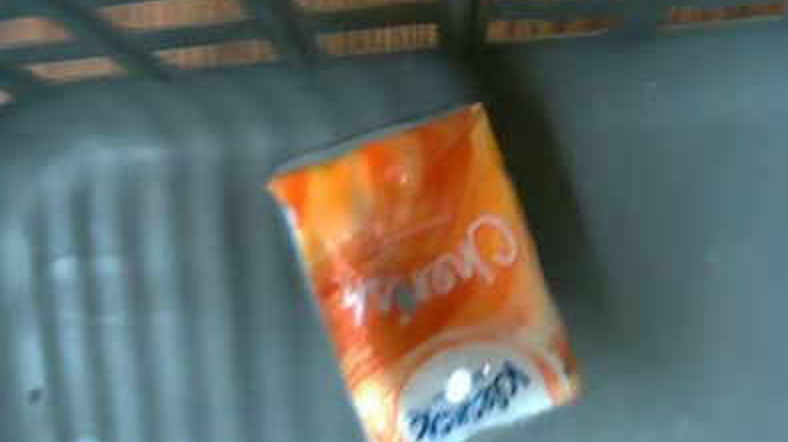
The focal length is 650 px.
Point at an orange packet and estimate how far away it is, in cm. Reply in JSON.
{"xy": [425, 287], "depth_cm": 14.4}
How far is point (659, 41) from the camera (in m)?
0.156
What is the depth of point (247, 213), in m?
0.180
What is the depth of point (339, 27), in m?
0.138
